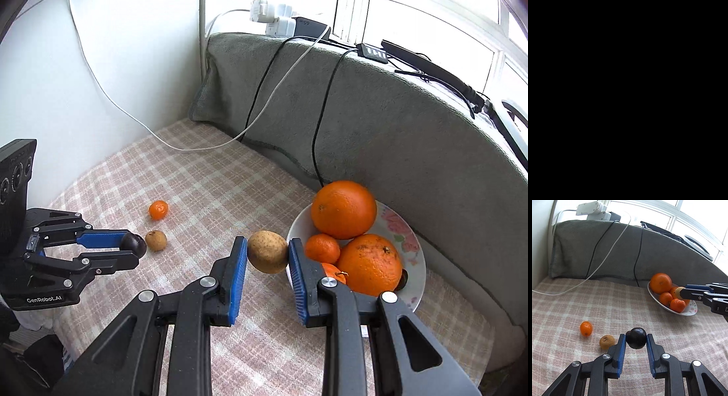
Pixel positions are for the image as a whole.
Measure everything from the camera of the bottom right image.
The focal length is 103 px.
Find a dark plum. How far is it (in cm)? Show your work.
Location: (636, 340)
Endpoints: (636, 327), (636, 349)
Size in pixels = 349 - 327 = 22 px
Real size ≈ 2.6 cm
Distance = focal length × real size / size in pixels = 103 × 2.6 / 22 = 12.2 cm
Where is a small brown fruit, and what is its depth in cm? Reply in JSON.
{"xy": [607, 342], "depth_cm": 15.3}
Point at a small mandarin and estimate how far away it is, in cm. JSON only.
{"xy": [586, 328], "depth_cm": 16.0}
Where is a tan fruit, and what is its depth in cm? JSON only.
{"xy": [677, 292], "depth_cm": 17.1}
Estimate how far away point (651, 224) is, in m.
0.314
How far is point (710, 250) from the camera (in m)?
0.950
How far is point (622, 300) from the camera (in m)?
0.268
